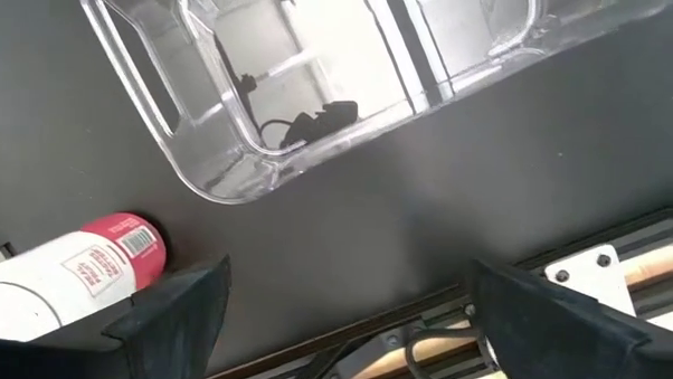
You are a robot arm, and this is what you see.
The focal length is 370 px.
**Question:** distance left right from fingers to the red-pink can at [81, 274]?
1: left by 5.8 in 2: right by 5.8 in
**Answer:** 1

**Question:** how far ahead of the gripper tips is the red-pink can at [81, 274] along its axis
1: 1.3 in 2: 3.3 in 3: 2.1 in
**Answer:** 2

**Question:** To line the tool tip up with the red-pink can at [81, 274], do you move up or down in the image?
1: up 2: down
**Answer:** 2

